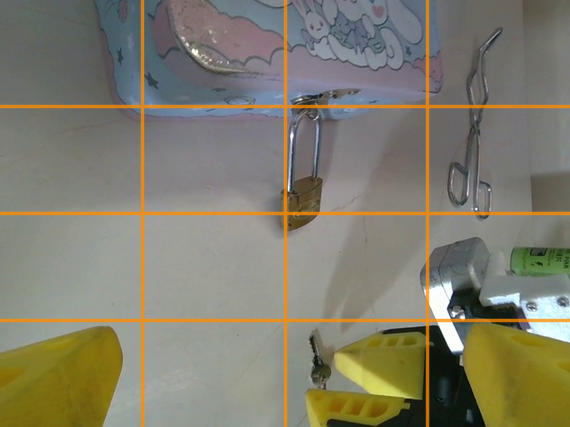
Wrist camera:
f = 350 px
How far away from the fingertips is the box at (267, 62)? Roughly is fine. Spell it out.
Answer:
nine centimetres
